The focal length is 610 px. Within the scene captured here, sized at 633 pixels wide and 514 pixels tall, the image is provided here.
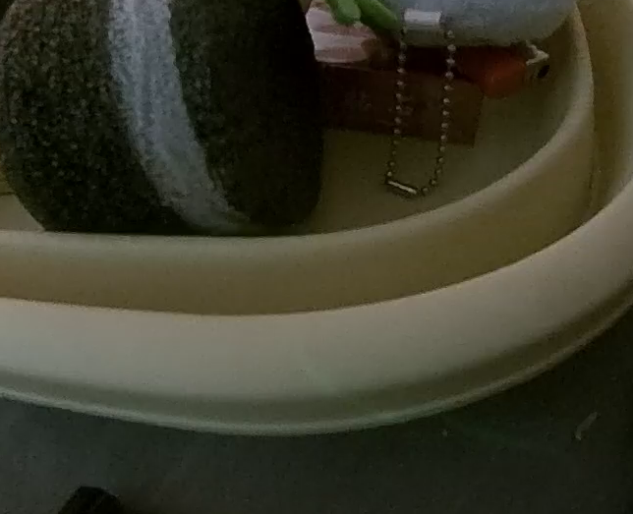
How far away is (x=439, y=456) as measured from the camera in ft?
0.430

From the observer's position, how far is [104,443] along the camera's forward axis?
0.137 m

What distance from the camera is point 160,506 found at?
12.7 cm

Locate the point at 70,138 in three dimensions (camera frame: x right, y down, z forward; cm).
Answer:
(-4.6, -2.3, 10.5)

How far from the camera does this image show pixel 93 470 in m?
0.133

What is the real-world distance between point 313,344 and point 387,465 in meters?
0.062

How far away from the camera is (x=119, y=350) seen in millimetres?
86

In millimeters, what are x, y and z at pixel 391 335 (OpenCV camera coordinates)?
(10, 11, 82)

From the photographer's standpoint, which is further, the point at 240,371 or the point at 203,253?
the point at 203,253

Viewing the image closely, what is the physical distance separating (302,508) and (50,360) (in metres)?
0.067

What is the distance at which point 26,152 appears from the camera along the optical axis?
107 millimetres

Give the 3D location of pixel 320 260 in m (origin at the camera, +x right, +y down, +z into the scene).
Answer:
(0.001, 0.001, 0.101)

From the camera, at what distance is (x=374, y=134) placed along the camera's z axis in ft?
0.521

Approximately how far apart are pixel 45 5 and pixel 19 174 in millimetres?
34

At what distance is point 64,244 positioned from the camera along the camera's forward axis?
0.109 metres

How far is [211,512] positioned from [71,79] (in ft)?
0.312

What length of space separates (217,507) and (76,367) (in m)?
0.058

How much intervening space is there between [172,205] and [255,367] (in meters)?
0.043

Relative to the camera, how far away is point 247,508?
0.126m
